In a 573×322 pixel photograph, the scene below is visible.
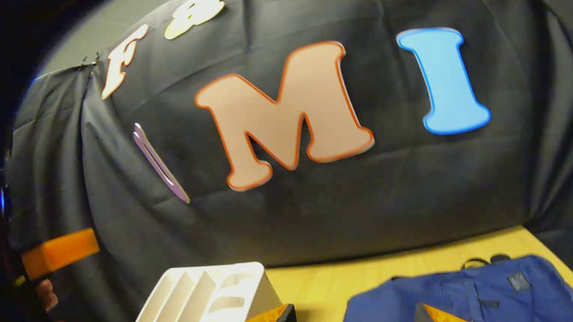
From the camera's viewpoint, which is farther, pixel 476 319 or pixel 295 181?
pixel 295 181

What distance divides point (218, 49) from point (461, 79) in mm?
572

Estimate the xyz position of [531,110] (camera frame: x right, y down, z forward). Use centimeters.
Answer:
(57.3, -19.9, 35.7)

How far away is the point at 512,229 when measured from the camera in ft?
1.399

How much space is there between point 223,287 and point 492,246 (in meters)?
0.660

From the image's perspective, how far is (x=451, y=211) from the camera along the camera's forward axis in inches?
19.04

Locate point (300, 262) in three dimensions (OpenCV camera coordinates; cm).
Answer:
(3.0, 34.0, 65.9)

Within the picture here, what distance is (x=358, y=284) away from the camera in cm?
49.1

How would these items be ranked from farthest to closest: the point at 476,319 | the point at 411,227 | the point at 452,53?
the point at 411,227 → the point at 452,53 → the point at 476,319

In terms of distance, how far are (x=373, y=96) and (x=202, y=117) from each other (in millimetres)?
401

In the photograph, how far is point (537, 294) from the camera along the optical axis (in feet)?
0.503

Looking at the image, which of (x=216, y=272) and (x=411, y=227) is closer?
(x=216, y=272)

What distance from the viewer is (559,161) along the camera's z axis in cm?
33.1

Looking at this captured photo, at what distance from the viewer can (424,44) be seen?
1.422ft

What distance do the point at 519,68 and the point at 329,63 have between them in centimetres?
48.7

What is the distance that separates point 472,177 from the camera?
1.469 ft

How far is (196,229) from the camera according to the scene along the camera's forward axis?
2.337 feet

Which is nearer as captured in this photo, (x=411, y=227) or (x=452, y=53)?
(x=452, y=53)

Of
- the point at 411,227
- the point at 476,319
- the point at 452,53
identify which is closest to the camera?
the point at 476,319

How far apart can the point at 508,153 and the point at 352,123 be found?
15.76 inches

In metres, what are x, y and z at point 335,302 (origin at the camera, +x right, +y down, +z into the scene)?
(0.094, 0.364, 0.456)

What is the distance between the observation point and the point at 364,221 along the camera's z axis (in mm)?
558

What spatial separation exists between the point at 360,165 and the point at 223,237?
18.54 inches
